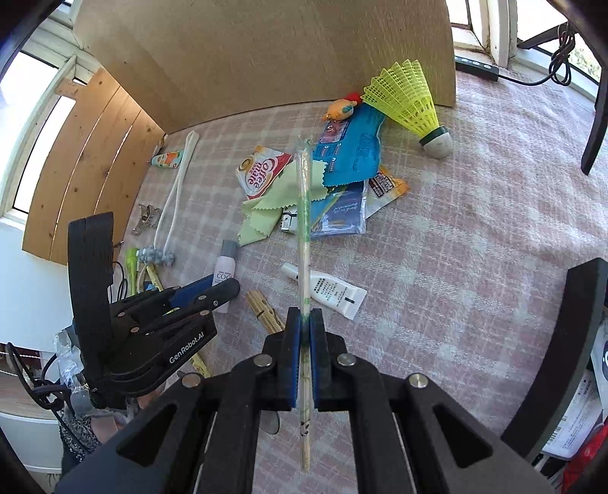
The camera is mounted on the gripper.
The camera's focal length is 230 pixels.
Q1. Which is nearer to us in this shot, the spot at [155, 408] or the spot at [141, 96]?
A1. the spot at [155, 408]

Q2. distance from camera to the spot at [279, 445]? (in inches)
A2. approximately 6.4 in

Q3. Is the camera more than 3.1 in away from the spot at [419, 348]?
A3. yes

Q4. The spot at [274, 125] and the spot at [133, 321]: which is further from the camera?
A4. the spot at [274, 125]

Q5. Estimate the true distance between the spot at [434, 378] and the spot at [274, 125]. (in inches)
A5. approximately 11.8 in

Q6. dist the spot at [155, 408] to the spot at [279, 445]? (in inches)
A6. approximately 6.8 in

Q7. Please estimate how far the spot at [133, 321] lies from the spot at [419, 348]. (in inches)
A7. approximately 8.0 in

